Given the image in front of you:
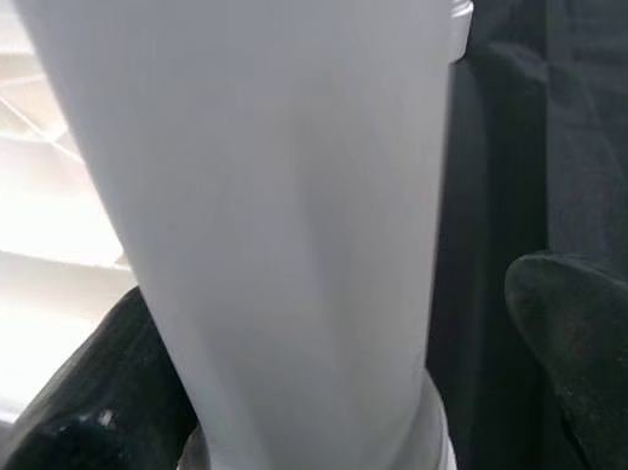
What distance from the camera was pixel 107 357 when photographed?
6.4 cm

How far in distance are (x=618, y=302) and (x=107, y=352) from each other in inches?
2.82

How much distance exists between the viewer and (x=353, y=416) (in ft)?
0.21

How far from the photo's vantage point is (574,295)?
77mm

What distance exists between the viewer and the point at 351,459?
0.215ft

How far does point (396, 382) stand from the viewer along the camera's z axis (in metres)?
0.07

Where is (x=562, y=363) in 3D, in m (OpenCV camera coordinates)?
(0.039, 0.020, 0.076)

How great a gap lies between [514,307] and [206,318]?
2.40 inches

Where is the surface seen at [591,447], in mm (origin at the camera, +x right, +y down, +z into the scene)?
(40, 31, 70)

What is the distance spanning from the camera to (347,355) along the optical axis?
0.196ft

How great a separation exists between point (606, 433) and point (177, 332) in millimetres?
60

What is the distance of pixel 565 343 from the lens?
7.6cm

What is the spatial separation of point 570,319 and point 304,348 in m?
0.04

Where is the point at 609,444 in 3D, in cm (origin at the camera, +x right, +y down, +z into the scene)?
(4.1, 2.9, 6.6)

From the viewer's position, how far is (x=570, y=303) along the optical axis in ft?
0.25

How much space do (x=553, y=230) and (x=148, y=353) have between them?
196 millimetres

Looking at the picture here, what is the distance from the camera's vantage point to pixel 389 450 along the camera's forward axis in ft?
0.23
